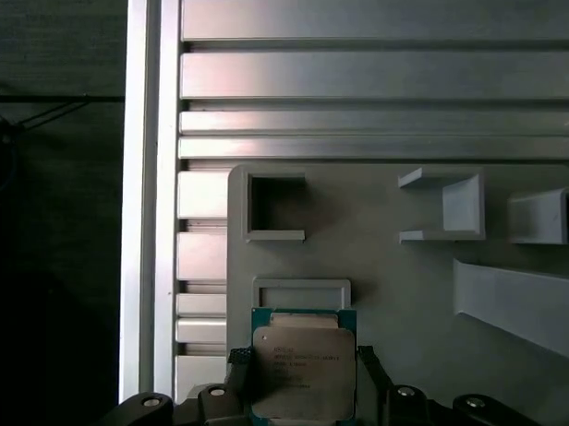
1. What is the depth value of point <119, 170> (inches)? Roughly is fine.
43
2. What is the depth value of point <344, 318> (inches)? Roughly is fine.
6
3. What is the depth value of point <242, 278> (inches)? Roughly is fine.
9
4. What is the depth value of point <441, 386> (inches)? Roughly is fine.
9
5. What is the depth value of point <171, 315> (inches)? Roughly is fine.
9
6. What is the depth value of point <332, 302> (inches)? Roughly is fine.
9
